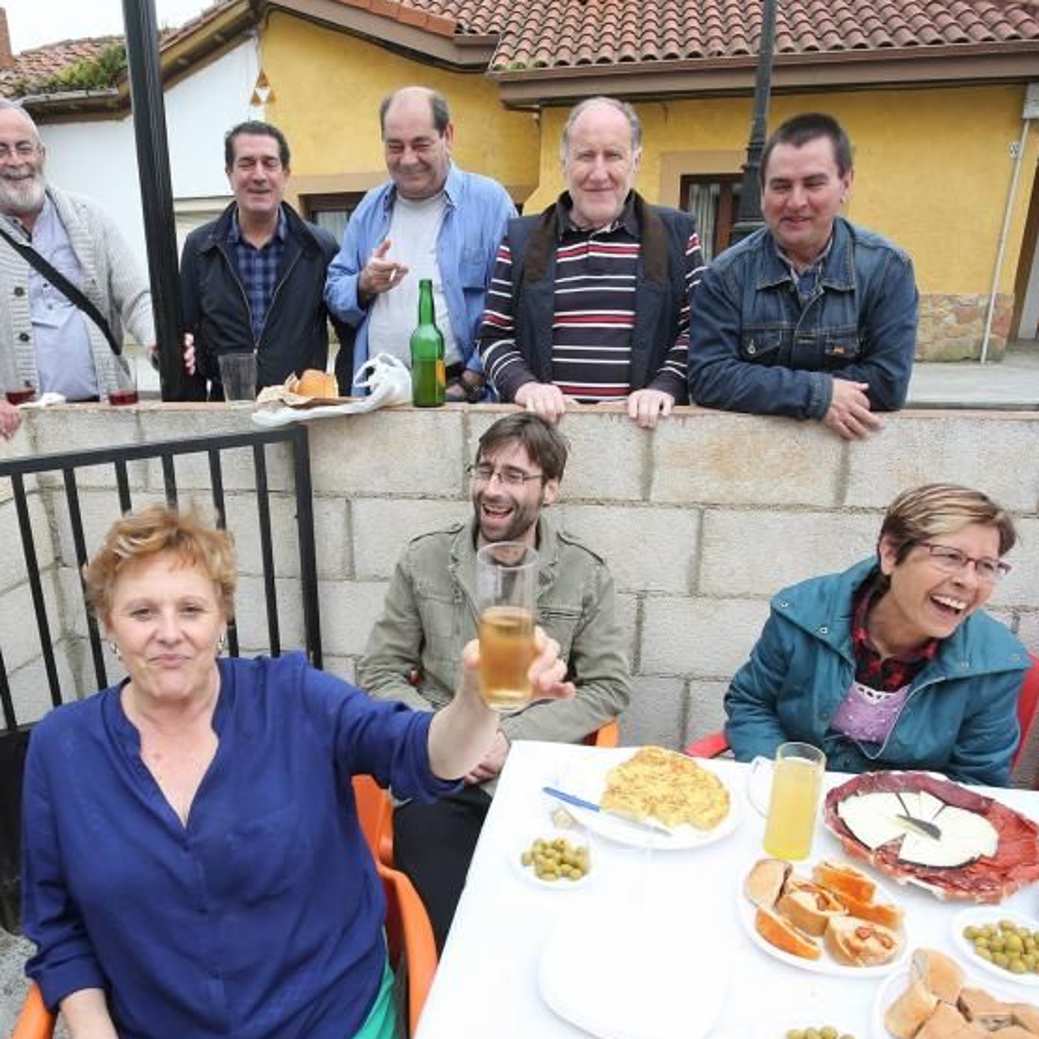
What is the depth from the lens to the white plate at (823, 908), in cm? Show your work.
Edges: (743, 899), (904, 914)
True size across the view ≈ 25.2 cm
Apparent size = √((904 - 743)² + (914 - 899)²) = 162 px
Focal length ≈ 860 px
Depth = focal length × true size / apparent size = 860 × 25.2 / 162 = 133.8 cm
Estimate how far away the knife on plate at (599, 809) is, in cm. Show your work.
Edges: (543, 790), (669, 834)
True size across the view ≈ 27.1 cm
Apparent size = √((669 - 543)² + (834 - 790)²) = 133 px
Depth = focal length × true size / apparent size = 860 × 27.1 / 133 = 175.2 cm
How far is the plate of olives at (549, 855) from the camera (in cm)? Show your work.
Edges: (515, 860), (593, 860)
True size across the view ≈ 14.2 cm
Apparent size = 593 - 515 = 78 px
Depth = focal length × true size / apparent size = 860 × 14.2 / 78 = 156.6 cm
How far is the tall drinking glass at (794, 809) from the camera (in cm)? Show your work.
Edges: (804, 743), (786, 862)
True size across the view ≈ 22.0 cm
Apparent size = √((804 - 786)² + (862 - 743)²) = 120 px
Depth = focal length × true size / apparent size = 860 × 22.0 / 120 = 157.7 cm
